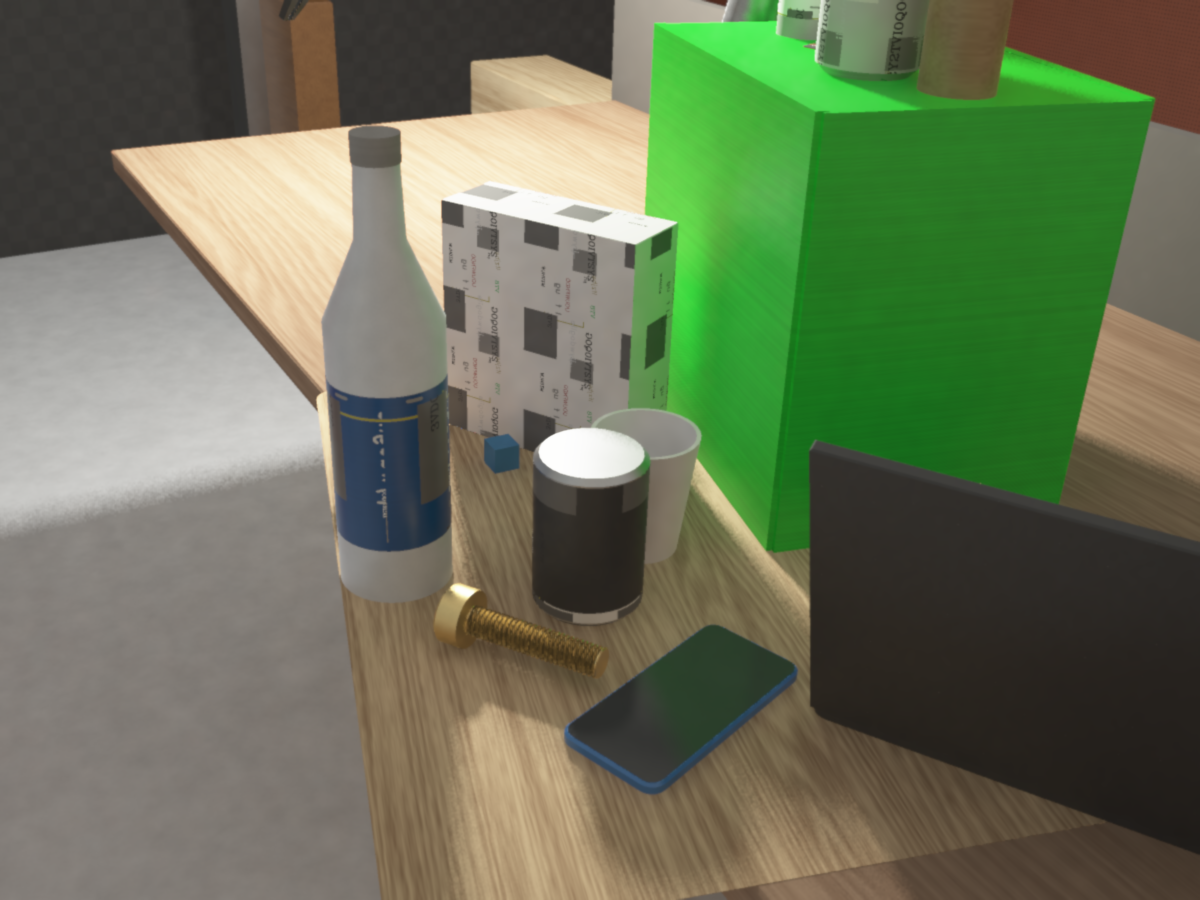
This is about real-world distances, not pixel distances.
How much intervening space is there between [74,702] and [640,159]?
1.20 m

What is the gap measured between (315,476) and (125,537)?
398mm

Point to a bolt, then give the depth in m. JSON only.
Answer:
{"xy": [477, 622], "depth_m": 0.772}

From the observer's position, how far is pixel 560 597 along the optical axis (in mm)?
803

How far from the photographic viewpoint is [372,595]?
828 millimetres

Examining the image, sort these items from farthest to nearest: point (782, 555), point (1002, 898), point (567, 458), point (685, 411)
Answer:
point (685, 411)
point (782, 555)
point (567, 458)
point (1002, 898)

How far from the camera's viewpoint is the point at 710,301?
3.124 feet

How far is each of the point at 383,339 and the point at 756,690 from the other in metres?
0.30

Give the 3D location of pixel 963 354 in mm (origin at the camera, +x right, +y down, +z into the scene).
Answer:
(250, -66, 863)

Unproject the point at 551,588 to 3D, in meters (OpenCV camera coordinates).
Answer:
(-0.031, 0.089, 0.804)

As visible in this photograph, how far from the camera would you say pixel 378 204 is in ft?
2.38

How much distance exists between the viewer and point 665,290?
94.9cm

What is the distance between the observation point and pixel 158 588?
223.2cm

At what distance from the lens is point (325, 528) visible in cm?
242.6

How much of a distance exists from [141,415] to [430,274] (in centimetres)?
167.9

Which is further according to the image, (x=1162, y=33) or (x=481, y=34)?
(x=481, y=34)

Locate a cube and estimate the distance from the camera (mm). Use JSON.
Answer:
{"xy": [501, 453], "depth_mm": 980}

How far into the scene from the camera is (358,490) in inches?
31.19
